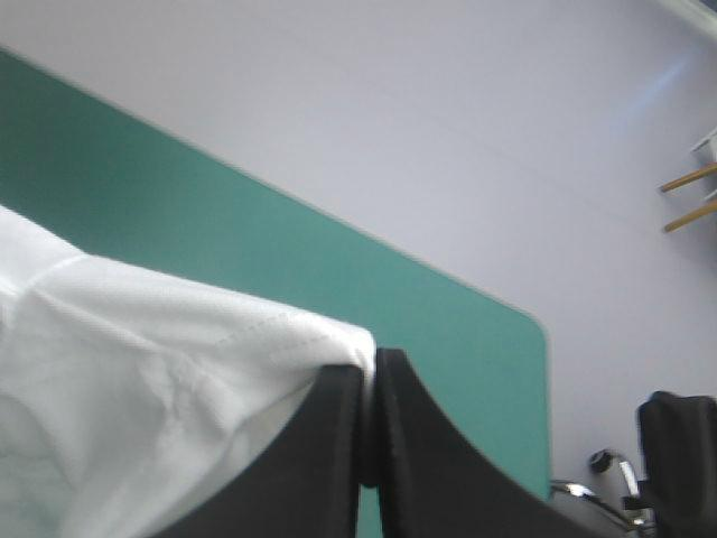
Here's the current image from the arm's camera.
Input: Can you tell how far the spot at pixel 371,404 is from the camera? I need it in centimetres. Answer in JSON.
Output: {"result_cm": 11.2}
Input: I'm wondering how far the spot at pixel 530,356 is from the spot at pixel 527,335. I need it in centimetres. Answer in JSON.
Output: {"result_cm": 3.1}
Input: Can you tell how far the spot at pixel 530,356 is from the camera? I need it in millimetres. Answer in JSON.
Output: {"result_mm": 710}
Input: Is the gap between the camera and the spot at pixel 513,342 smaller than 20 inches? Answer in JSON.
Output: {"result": false}
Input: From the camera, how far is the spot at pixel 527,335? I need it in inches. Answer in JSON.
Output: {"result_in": 28.7}
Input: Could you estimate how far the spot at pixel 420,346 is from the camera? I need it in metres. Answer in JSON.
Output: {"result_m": 0.642}
